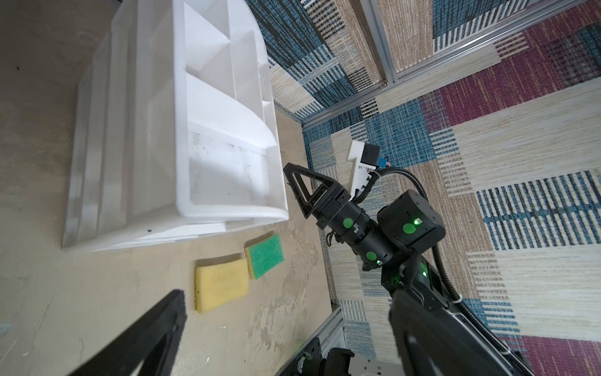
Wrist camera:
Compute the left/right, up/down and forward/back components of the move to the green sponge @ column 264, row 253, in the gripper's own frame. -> 7 cm left, 29 cm down, 32 cm forward
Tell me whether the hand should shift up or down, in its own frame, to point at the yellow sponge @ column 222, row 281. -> down
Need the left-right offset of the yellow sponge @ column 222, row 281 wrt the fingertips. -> 13 cm left
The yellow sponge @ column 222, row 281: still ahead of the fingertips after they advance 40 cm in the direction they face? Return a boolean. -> false
